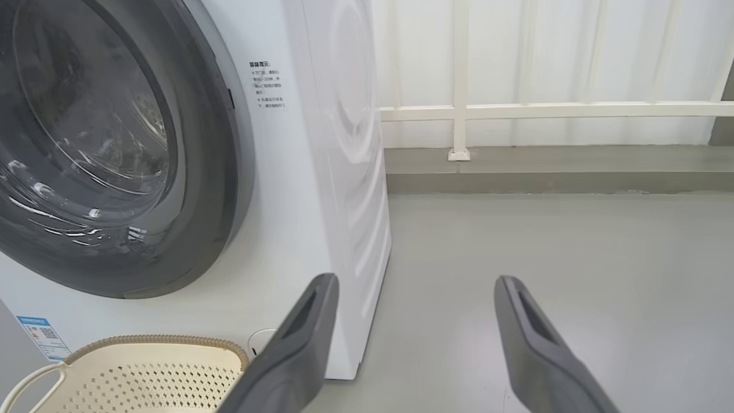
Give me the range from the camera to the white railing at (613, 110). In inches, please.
41.2 in

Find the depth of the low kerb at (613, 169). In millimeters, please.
1071 mm

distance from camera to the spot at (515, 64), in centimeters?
109.7 cm

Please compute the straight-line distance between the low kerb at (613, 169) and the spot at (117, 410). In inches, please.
48.8 in

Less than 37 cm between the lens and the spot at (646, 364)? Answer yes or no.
no

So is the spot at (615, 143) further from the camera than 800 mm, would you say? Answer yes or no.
yes

